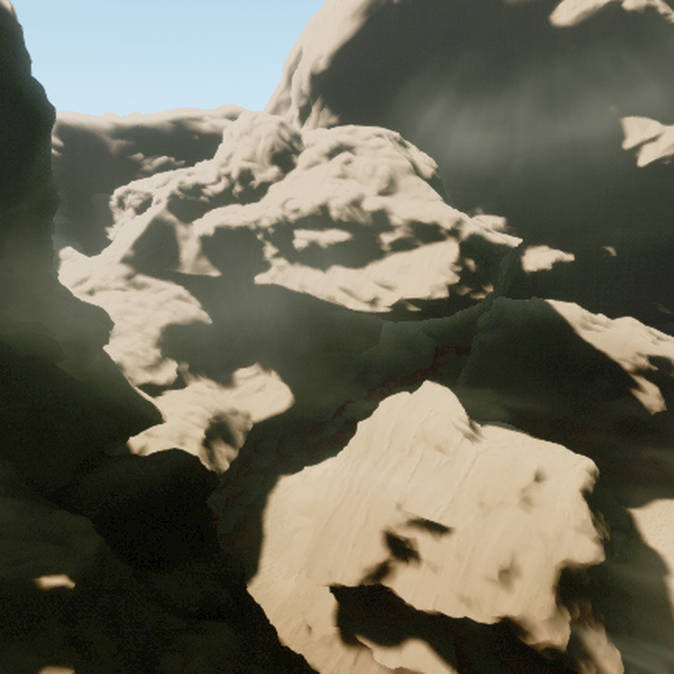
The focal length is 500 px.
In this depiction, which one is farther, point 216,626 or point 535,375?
point 535,375

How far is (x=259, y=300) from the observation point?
49.3 meters

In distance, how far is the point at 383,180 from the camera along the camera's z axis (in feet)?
155

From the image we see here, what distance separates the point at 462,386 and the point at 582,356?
10.7 m

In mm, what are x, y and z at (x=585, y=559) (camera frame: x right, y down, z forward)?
(12220, 11008, 24047)

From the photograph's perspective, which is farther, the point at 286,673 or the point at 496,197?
the point at 496,197

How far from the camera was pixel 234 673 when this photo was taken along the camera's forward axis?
15068 mm

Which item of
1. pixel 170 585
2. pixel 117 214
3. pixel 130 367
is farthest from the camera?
pixel 117 214

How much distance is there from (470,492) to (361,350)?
2263 cm

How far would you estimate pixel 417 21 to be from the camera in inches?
3295

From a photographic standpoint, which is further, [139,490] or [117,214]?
[117,214]

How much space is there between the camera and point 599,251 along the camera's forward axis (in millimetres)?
67754

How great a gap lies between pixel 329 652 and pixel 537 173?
69785 millimetres

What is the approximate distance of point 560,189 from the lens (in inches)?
2871

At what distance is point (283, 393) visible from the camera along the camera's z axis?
44025mm

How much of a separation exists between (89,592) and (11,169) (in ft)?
67.3

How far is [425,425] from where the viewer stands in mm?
30909

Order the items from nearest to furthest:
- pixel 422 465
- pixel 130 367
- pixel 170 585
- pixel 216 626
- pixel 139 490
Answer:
1. pixel 216 626
2. pixel 170 585
3. pixel 139 490
4. pixel 422 465
5. pixel 130 367

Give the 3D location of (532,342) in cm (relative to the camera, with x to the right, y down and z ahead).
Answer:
(1780, 78, 4698)

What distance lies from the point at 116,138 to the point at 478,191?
54960mm

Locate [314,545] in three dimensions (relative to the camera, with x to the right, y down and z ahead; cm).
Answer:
(-127, 1170, 2666)

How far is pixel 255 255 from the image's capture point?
50.1 m

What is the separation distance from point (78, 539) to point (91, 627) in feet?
8.57
